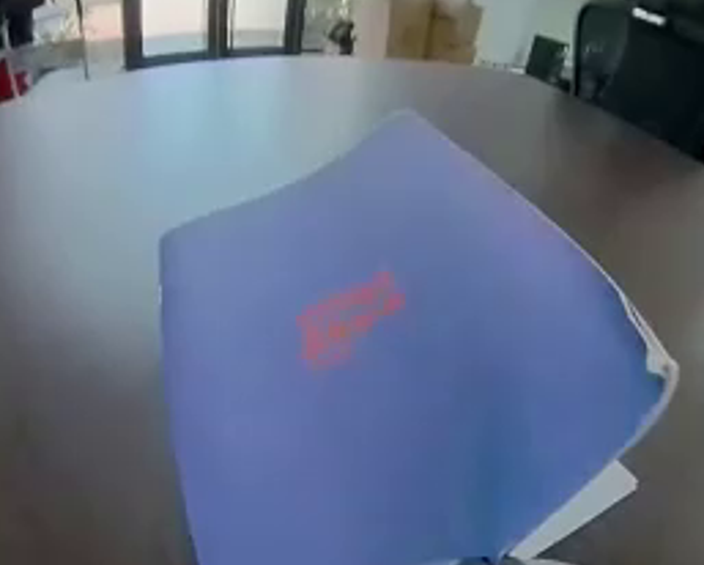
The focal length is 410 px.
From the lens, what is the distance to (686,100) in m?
0.814

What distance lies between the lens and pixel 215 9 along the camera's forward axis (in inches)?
152.19

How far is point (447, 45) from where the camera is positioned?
407.7 cm

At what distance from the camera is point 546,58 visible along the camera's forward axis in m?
4.665

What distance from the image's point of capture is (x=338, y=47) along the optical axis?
447.8 centimetres

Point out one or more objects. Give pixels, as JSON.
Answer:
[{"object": "blue cover", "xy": [387, 374]}]
